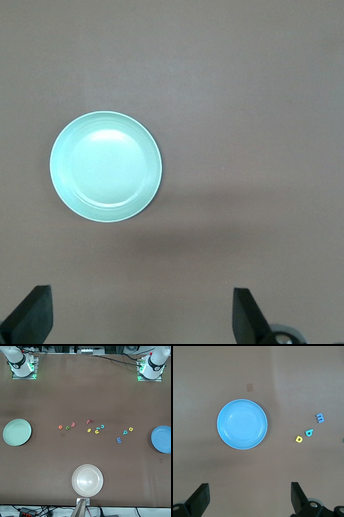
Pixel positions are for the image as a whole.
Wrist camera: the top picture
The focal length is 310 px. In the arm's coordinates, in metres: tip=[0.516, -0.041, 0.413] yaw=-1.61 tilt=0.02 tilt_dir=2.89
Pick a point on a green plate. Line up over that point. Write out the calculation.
Green plate: pixel (106, 167)
Spot straight below the gripper: (158, 186)
Gap right in the picture: about -0.096 m
Gap up in the picture: about 0.033 m
Picture right, in the arm's axes = (cos(yaw), sin(yaw)) = (cos(-1.61), sin(-1.61)) = (-0.039, -0.999)
Picture up, in the arm's axes = (-sin(yaw), cos(yaw)) = (0.999, -0.039)
Move = gap right * picture right + gap up * picture up = -0.096 * (-0.039, -0.999) + 0.033 * (0.999, -0.039) = (0.037, 0.095) m
New position = tip + move = (0.516, -0.041) + (0.037, 0.095) = (0.553, 0.054) m
Length of the move = sqrt(0.037^2 + 0.095^2) = 0.102 m
Lined up already (within 0.02 m)? 0.102 >= 0.02, so no
